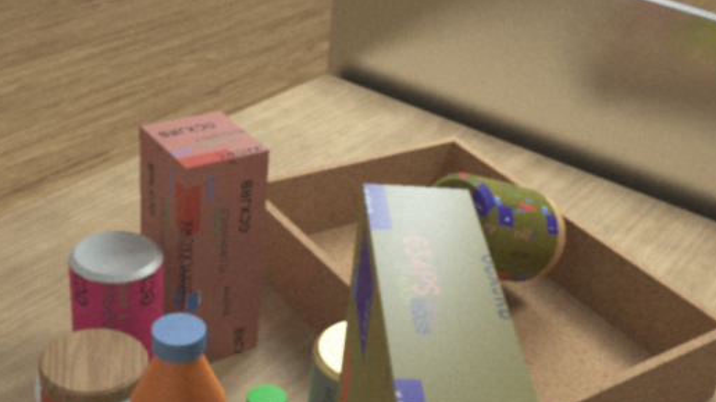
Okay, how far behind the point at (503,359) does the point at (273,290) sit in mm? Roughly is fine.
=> 506mm
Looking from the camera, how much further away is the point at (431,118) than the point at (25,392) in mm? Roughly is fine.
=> 512mm
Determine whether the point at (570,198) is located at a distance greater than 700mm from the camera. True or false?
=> True
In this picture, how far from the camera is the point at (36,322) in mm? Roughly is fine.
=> 850mm
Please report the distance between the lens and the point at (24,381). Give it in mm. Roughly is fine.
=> 785mm
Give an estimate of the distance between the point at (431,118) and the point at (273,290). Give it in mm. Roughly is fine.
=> 443mm
